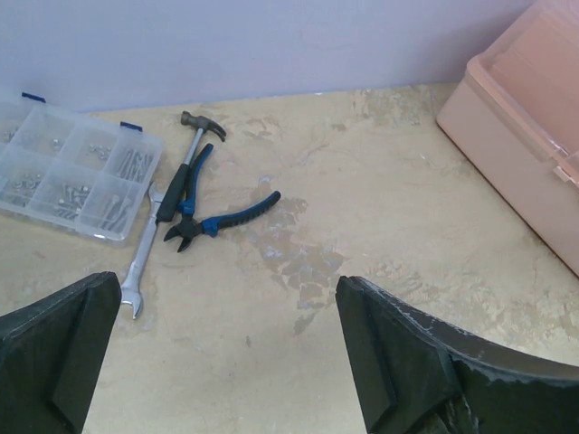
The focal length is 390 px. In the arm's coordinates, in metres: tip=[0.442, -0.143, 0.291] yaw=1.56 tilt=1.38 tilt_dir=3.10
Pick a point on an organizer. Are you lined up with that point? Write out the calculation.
Organizer: pixel (42, 163)
Going straight down, the gripper lands at: (188, 385)
Offset right in the picture ≈ -0.175 m
Offset up in the picture ≈ 0.211 m
Picture right, in the arm's axes = (cos(yaw), sin(yaw)) = (cos(1.56), sin(1.56)) = (0.011, 1.000)
Picture up, in the arm's axes = (-sin(yaw), cos(yaw)) = (-1.000, 0.011)
Move = offset right · picture right + offset up · picture up = -0.175 · (0.011, 1.000) + 0.211 · (-1.000, 0.011) = (-0.213, -0.173) m
Target = tip + move = (0.442, -0.143) + (-0.213, -0.173) = (0.229, -0.316) m
Distance to move = √((-0.213)² + (-0.173)²) = 0.274 m
Lined up (within 0.02 m)? 0.274 ≥ 0.02, so no
